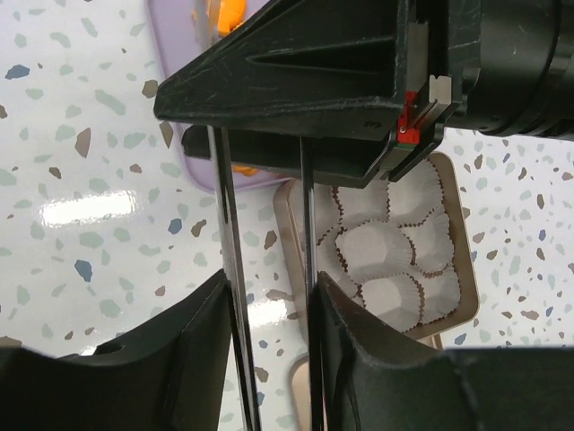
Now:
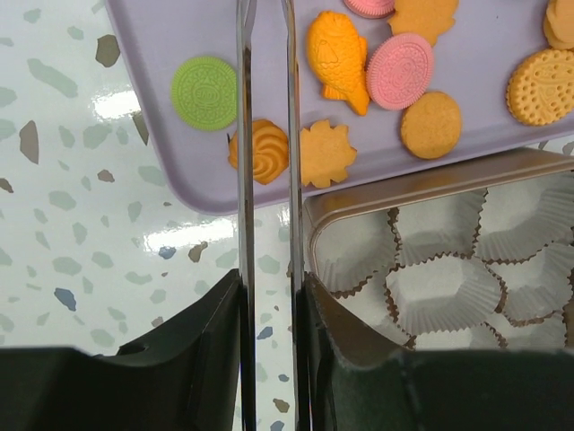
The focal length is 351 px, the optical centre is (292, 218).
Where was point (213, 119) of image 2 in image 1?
hidden
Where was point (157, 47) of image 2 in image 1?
hidden
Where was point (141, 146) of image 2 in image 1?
[164, 149]
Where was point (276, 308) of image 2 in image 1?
[257, 276]
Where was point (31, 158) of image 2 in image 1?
[82, 153]
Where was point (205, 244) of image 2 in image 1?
[205, 222]
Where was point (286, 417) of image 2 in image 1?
[266, 388]
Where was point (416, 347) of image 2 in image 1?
[362, 293]
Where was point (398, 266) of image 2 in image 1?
[342, 229]
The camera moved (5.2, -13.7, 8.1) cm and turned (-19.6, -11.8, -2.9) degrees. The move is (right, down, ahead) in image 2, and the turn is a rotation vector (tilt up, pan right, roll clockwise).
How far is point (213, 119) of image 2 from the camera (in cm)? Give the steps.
In image 1: hidden, so can't triangulate
Depth by eye ≈ 22.0 cm
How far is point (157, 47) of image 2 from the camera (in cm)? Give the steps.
In image 1: hidden, so can't triangulate
Depth by eye ≈ 21.2 cm
